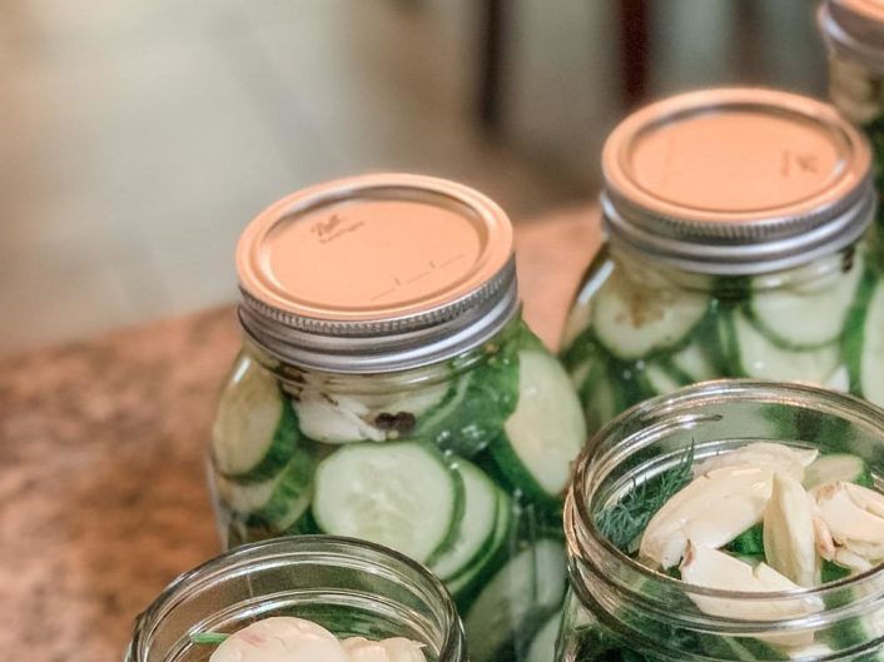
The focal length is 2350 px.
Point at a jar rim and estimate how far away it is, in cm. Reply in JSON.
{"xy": [670, 587], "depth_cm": 48.5}
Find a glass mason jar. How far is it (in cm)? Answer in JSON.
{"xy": [403, 406], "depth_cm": 55.8}
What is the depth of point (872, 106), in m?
0.664
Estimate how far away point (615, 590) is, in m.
0.496
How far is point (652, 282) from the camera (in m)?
0.613
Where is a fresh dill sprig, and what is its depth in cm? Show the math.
Position in the image: (644, 503)
Edges: (605, 538), (694, 454)
Span in pixels = √((694 − 605)² + (538 − 454)²) = 122 px
Real span ≈ 2.7 cm
Depth = focal length × real span ÷ span in pixels = 2350 × 2.7 ÷ 122 = 52.0 cm
